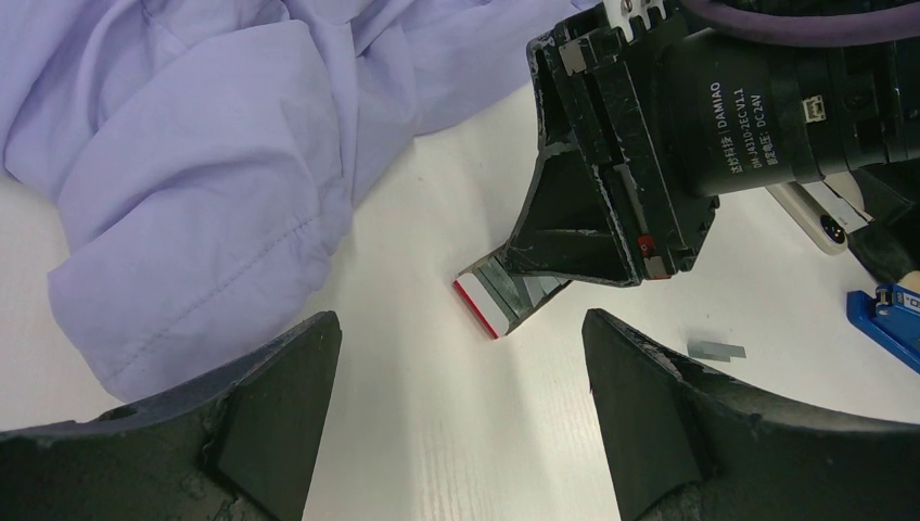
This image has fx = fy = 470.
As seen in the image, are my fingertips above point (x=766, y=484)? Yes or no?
yes

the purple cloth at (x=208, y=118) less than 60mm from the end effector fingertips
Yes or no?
no

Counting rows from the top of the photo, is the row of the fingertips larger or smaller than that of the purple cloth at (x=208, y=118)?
larger

